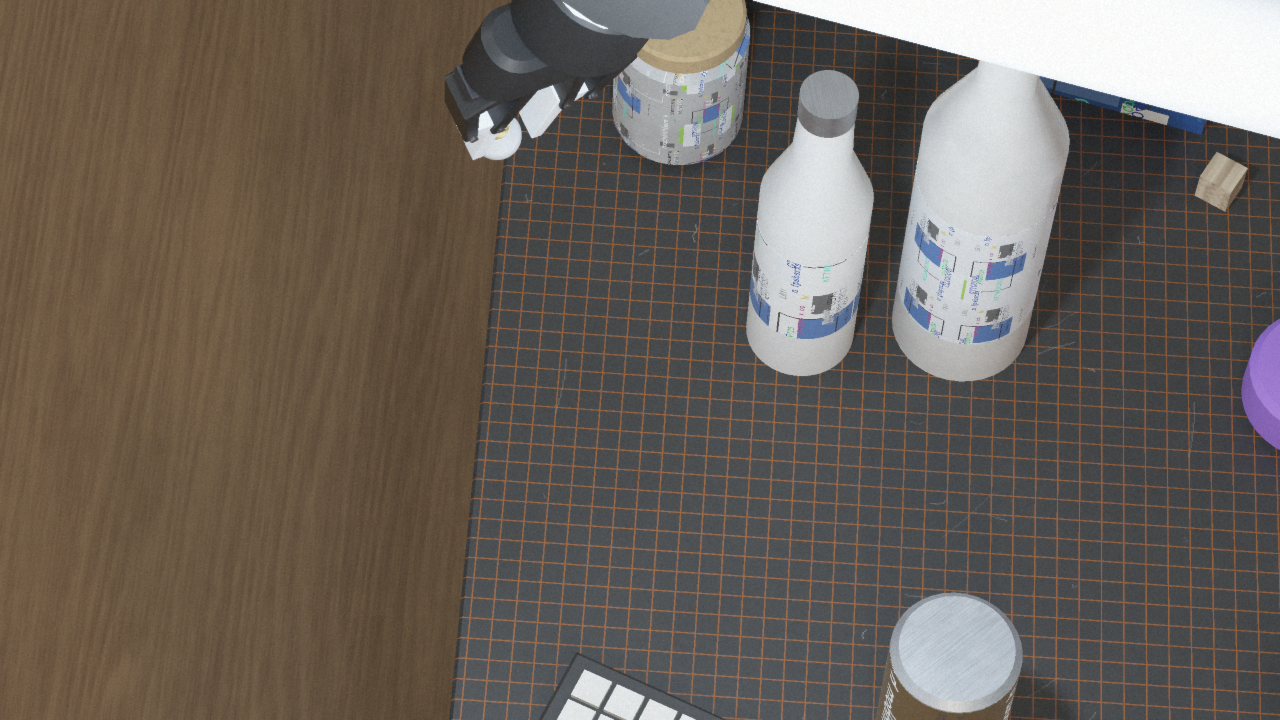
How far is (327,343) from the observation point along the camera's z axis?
3.165m

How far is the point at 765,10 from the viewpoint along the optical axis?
2.212 meters

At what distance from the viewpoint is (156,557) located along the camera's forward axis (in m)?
3.059

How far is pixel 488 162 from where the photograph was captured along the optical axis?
3.261 m

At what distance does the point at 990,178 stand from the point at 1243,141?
1.006 feet

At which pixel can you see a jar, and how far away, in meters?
(687,89), 2.083 meters

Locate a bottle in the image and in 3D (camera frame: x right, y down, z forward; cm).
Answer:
(979, 223), at (17.5, -7.1, 194.9)

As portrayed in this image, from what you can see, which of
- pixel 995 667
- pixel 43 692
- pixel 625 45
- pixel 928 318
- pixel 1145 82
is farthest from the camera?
pixel 43 692

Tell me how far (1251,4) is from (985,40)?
113mm

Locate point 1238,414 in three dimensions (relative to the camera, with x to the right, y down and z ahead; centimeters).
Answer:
(33.0, 3.0, 208.2)

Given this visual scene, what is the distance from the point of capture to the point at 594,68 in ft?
5.749

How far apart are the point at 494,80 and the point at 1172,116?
0.546 metres

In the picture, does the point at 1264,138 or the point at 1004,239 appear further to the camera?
the point at 1264,138

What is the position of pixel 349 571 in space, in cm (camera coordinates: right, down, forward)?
(-23.5, 17.1, 305.7)

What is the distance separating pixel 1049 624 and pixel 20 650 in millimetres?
1232

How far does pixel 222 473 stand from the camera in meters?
3.100

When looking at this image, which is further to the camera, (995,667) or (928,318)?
(928,318)

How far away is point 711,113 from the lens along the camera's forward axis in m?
2.110

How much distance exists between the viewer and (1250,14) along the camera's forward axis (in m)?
1.570
